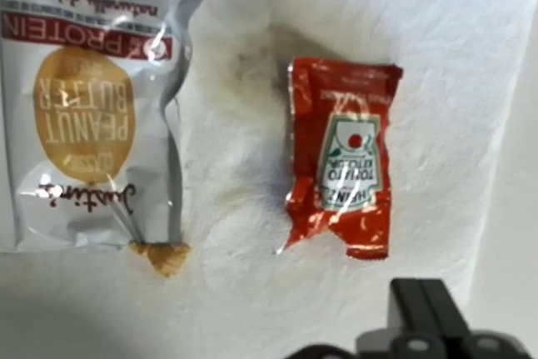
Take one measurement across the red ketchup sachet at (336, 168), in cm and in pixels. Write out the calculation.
Actual span: about 5.8 cm
Edges: (332, 234), (345, 61)
Span in the image = sqrt((345 - 332)^2 + (234 - 61)^2) = 173 px
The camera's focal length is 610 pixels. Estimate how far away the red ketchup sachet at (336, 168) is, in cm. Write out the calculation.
Depth = focal length * actual span / span in the image = 610 * 5.8 / 173 = 20.5 cm
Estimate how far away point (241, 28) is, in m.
0.197
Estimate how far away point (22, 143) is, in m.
0.194
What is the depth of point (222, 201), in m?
0.218
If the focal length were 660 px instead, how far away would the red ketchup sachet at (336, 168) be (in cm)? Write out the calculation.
Depth = focal length * actual span / span in the image = 660 * 5.8 / 173 = 22.1 cm
